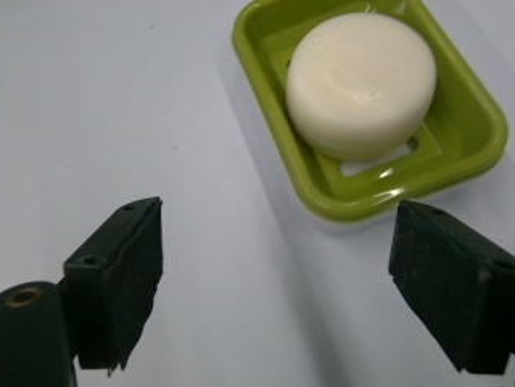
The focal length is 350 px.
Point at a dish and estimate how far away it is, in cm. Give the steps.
Pixel: (493, 128)
Endpoints: (269, 130), (456, 49)
Size in pixels = √((456 - 269)² + (130 - 49)²) = 204 px
True size ≈ 9.2 cm
Distance = focal length · true size / size in pixels = 350 · 9.2 / 204 = 15.8 cm
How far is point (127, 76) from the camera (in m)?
0.228
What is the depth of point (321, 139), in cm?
15.7
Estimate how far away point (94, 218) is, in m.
0.199
